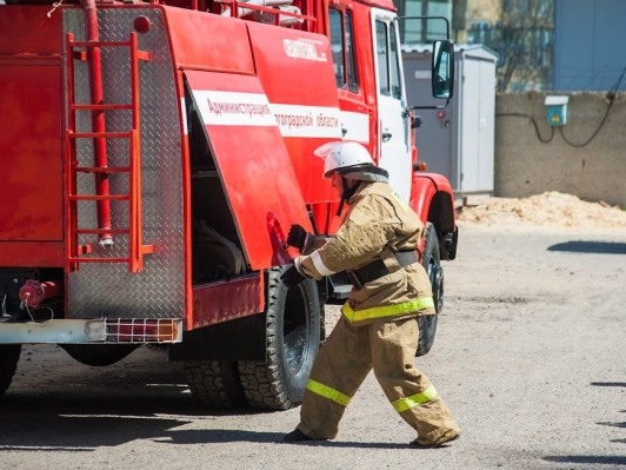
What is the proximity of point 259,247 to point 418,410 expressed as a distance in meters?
1.26

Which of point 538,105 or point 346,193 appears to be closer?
point 346,193

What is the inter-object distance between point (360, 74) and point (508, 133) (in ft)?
99.3

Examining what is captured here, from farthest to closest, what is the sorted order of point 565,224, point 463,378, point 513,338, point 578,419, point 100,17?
point 565,224
point 513,338
point 463,378
point 578,419
point 100,17

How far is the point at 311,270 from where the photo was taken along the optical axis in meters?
14.1

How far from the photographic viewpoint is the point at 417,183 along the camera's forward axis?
22669 mm

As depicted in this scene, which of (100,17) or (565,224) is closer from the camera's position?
(100,17)

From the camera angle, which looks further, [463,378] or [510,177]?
[510,177]

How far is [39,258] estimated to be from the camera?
13787 millimetres

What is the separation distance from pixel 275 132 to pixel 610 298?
44.7 feet

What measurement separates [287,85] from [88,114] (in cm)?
314

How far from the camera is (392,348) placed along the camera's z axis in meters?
14.1

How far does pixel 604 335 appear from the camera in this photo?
23.3 meters

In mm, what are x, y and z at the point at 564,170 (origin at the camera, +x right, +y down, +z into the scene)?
(4845, -1248, 49608)

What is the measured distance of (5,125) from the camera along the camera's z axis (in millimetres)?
13623

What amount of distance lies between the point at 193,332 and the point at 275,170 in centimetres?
112

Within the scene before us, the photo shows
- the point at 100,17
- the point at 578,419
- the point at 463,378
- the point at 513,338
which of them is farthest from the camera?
the point at 513,338

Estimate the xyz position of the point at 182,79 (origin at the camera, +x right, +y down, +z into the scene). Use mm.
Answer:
(-680, -813, 13464)

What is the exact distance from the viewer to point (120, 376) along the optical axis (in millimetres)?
20193

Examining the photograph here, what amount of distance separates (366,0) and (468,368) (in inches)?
120

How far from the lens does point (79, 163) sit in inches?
528

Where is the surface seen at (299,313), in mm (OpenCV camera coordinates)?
(-90, 526, 17157)

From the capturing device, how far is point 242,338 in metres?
15.5
